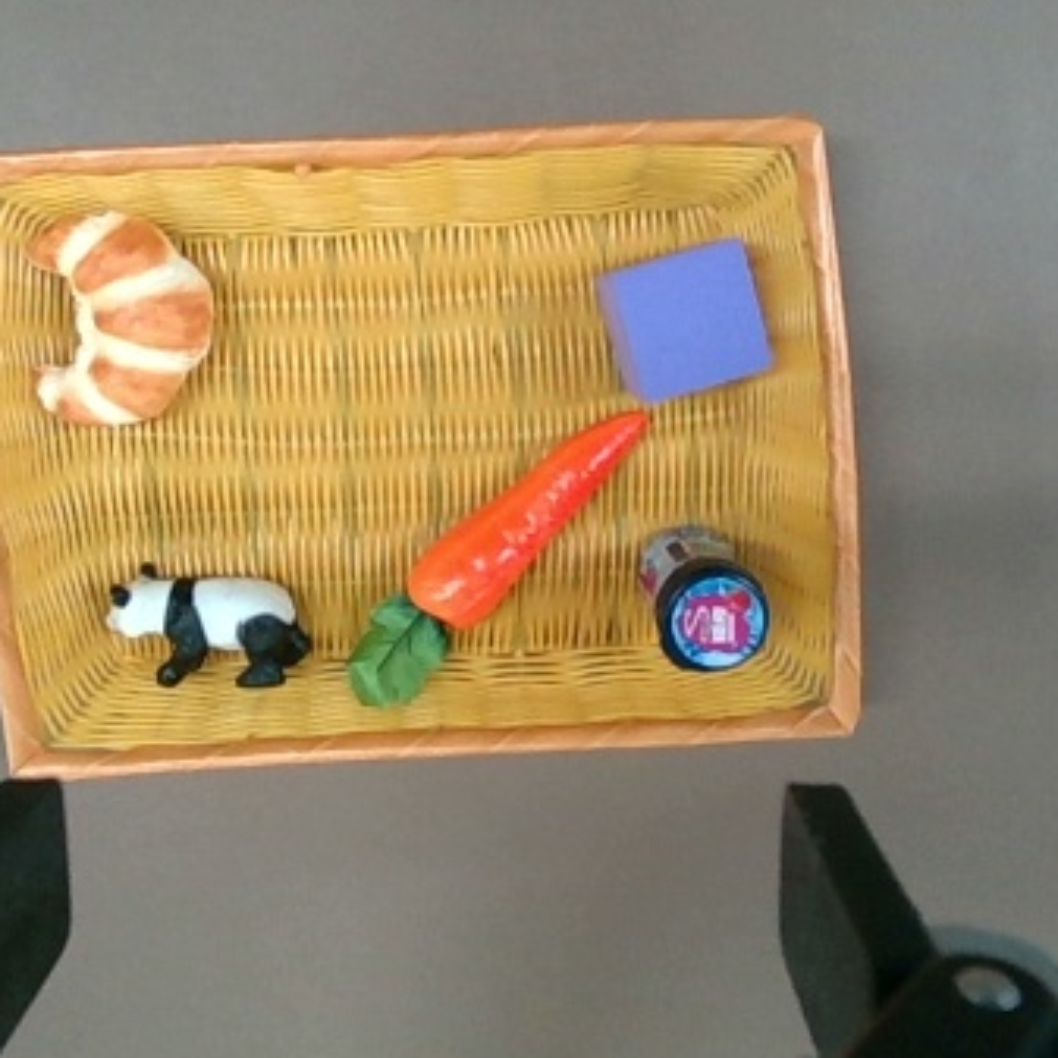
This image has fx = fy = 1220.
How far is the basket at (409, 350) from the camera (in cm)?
55.7
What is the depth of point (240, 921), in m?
0.630
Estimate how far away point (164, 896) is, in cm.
62.7
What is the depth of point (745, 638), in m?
0.530
